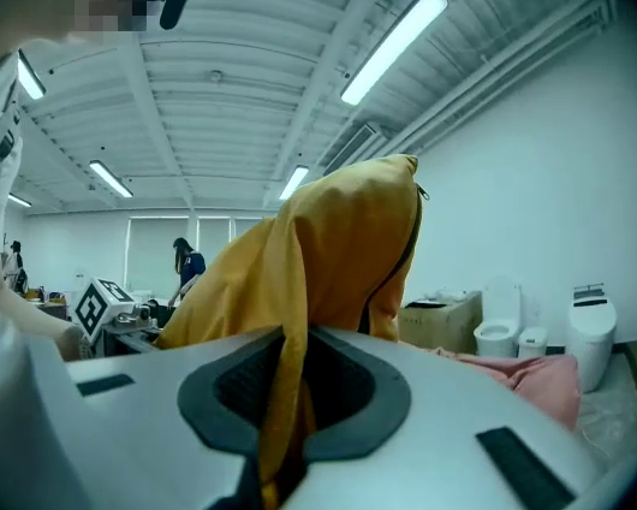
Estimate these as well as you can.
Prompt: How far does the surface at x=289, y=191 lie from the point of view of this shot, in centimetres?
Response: About 327.7 centimetres

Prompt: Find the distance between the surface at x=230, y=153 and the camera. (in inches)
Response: About 91.9 inches

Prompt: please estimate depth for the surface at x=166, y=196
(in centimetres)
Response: About 323.4 centimetres

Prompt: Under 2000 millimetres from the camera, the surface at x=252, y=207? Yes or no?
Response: No

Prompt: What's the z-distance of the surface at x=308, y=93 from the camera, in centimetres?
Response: About 145.5 centimetres

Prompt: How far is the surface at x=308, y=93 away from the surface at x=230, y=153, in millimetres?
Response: About 1540 millimetres

